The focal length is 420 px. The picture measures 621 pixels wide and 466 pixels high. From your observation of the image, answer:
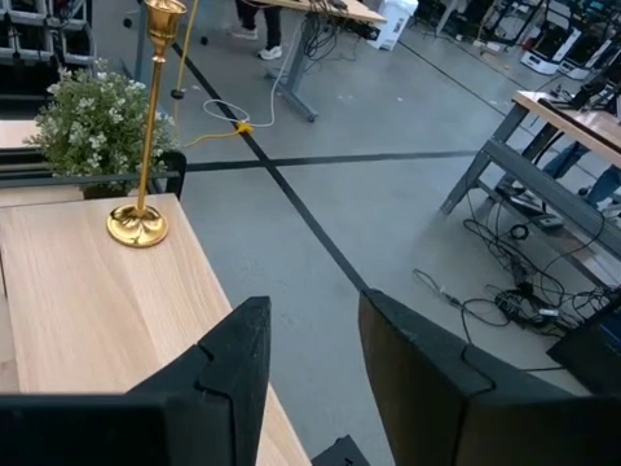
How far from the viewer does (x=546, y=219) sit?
8.625 feet

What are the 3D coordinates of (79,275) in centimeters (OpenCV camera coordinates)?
(-22.7, 4.1, 39.0)

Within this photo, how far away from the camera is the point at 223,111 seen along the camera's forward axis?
2.82 meters

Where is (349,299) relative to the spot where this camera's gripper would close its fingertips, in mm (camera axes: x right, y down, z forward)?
(174, 285, 1821)

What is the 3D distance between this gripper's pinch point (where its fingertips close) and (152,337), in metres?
0.31

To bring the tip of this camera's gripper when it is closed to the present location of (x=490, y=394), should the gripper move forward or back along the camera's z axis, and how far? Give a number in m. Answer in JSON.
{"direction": "back", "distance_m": 0.051}

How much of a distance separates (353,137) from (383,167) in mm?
372

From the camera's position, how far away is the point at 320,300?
185.7 centimetres

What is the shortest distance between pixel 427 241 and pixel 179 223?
219.9 cm

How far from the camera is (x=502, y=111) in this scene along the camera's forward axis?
5.00 meters

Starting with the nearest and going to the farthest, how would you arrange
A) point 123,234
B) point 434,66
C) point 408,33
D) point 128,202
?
point 123,234 < point 128,202 < point 434,66 < point 408,33

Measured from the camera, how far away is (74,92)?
0.53 metres

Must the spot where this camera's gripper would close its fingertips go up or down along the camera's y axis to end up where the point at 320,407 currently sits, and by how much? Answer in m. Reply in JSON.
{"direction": "down", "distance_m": 0.598}

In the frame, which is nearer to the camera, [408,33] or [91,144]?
[91,144]

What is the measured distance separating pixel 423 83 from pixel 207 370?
5.25 meters

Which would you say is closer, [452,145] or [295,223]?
[295,223]

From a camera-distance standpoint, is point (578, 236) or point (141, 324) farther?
point (578, 236)

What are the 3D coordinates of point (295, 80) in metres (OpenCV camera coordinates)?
(-0.124, -1.181, 3.248)

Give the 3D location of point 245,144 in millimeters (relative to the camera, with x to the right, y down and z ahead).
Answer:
(-417, -557, 2604)

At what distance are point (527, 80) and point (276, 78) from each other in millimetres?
3876

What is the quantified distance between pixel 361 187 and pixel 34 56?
6.458 feet

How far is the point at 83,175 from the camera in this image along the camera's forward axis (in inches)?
18.61

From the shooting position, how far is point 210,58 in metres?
3.39

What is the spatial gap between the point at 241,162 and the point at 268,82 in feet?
4.22

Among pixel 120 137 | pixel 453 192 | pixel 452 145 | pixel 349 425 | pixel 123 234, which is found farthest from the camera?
pixel 452 145

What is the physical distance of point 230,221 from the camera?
6.666ft

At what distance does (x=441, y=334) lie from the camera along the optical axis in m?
0.08
